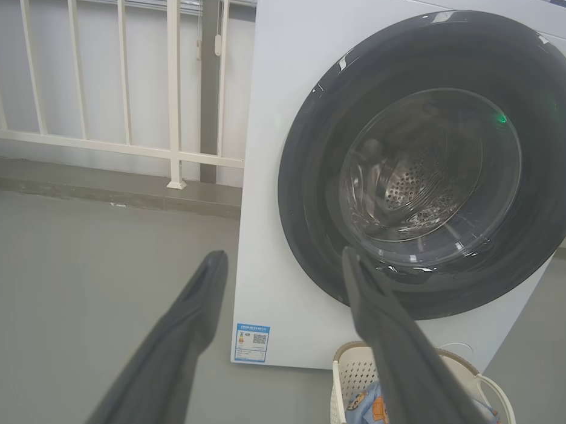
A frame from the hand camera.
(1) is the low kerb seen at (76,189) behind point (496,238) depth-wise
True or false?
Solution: True
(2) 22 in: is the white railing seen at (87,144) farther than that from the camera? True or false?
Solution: True
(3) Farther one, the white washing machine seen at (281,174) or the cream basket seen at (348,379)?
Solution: The cream basket
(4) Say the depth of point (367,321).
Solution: 7.9 cm
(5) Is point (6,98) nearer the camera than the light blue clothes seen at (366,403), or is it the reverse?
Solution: The light blue clothes seen at (366,403)
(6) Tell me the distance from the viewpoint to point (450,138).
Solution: 49.6 cm
